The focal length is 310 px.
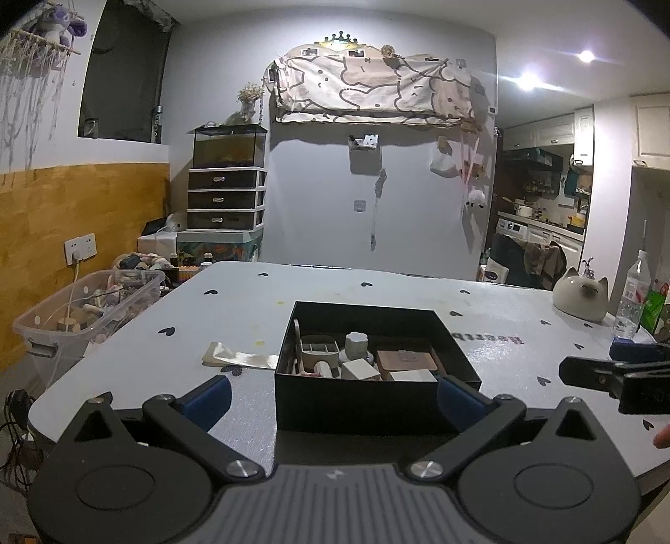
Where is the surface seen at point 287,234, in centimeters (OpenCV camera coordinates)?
(-23.9, -35.7, 154.0)

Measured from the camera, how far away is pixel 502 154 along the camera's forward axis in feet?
10.148

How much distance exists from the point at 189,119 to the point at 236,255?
0.844 m

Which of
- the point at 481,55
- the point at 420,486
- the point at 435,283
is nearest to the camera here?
the point at 420,486

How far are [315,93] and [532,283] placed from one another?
142.1 cm

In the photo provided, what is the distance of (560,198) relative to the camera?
8.403 feet

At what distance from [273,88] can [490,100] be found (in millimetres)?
1100

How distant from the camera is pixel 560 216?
2583mm

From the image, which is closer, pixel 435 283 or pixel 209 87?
pixel 435 283

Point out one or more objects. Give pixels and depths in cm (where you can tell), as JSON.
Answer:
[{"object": "clear storage bin", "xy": [83, 310]}, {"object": "grey divided tray", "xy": [320, 349], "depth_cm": 42.1}, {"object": "grey knob", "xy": [357, 341], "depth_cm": 40.1}, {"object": "pale strip", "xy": [238, 358], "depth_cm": 40.5}, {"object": "pale heart-print table", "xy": [335, 288], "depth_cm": 69.7}, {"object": "water bottle", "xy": [632, 301]}]

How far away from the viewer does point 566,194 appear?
243.5cm

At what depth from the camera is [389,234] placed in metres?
1.522

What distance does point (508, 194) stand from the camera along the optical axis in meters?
3.269

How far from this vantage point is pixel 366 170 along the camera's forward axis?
1412 millimetres

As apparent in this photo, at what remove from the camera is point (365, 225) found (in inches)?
59.62

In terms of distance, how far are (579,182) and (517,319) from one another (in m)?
2.805

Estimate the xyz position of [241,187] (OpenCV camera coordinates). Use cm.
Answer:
(-40.4, -50.9, 125.0)

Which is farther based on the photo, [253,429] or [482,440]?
[253,429]
